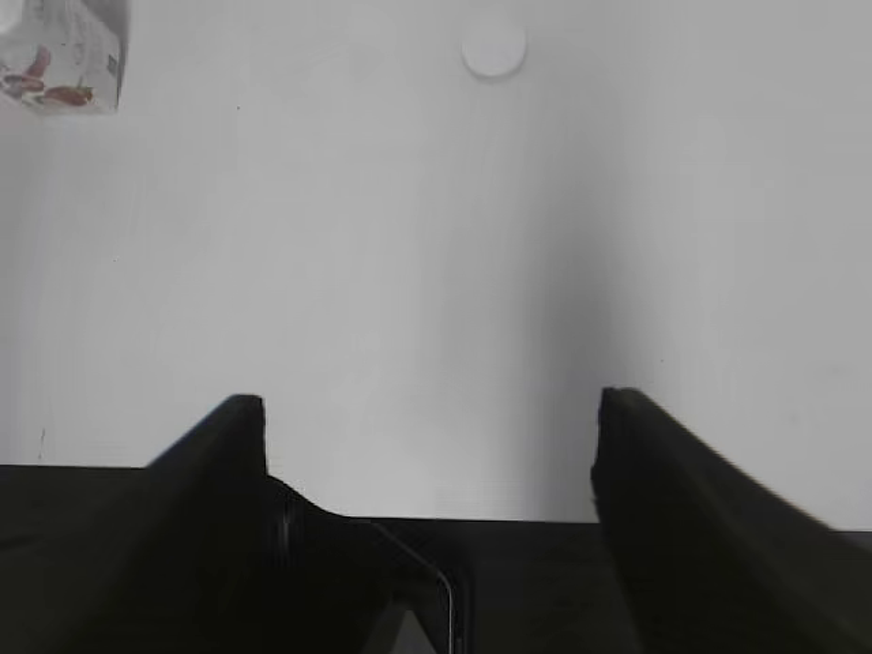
hmm, the bottle at (61, 56)... left of my hand or right? -> left
Is the gripper lined up with the cap at (495, 49) to within 4 cm? Write 1 for yes and 0 for no. -> 0
From where this photo was taken, how far away is the cap at (495, 49) in centimetres? -> 40.4 cm
Compute the up-down displacement of the bottle at (61, 56) from the gripper's pointing axis in the gripper's frame. Answer in centimetres. -> up: 4.3 cm
How deep is the bottle at (61, 56) relative to the fingertips, in the gripper's pointing direction in centimetres? -> 30.0 cm
